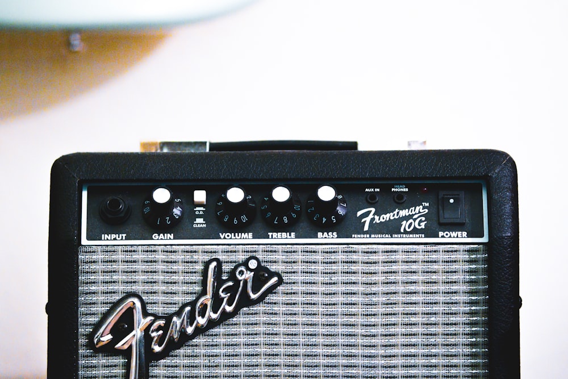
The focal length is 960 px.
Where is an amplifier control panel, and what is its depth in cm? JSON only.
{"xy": [282, 212], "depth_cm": 56.7}
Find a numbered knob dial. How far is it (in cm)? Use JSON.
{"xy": [236, 208], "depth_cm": 56.6}
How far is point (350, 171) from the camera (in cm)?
56.9
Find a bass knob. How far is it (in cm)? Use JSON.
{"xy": [326, 207], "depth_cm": 56.5}
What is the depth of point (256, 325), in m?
0.563
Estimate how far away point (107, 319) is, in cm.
55.8
